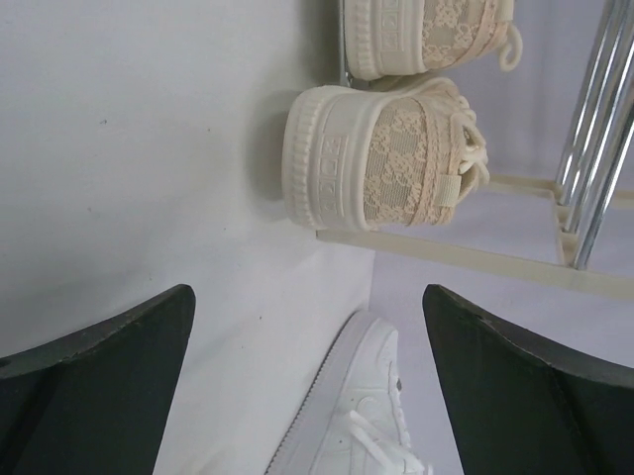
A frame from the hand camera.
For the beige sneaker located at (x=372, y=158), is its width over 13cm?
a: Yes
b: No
b
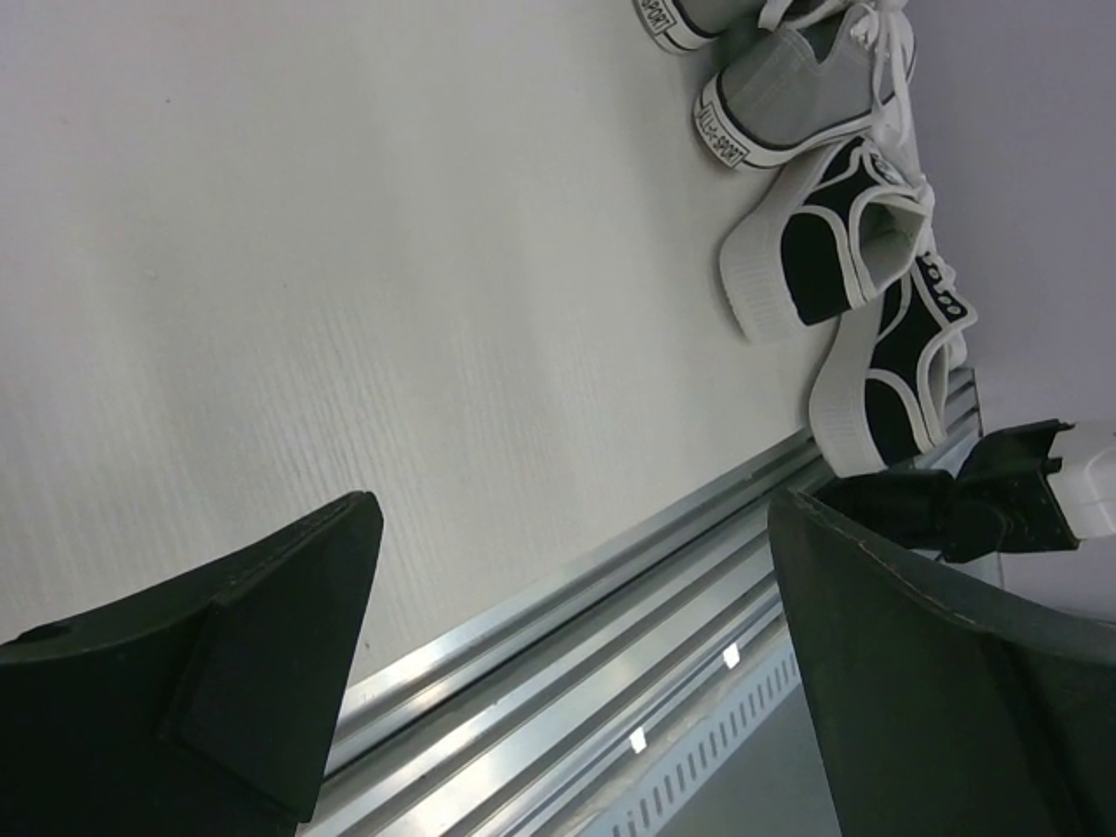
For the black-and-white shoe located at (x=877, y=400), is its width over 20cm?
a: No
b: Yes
a
